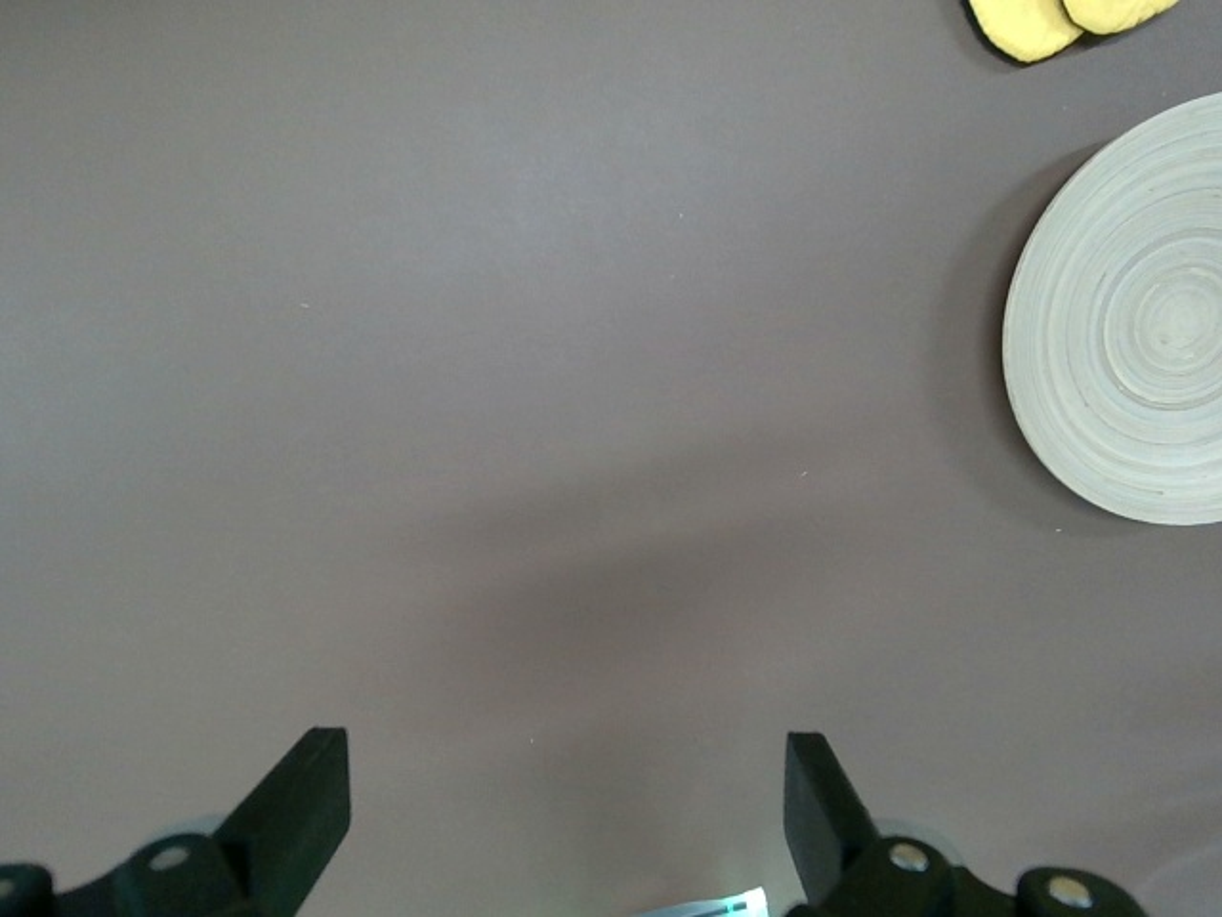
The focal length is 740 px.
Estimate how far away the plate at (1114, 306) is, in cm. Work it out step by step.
True size ≈ 26.6 cm
Edge pixels: (1112, 144), (1112, 511)
Apparent size = 511 − 144 = 367 px
Depth = focal length × true size ÷ apparent size = 740 × 26.6 ÷ 367 = 53.6 cm
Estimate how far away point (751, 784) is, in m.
0.626
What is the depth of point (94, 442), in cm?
55.7
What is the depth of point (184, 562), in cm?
57.8
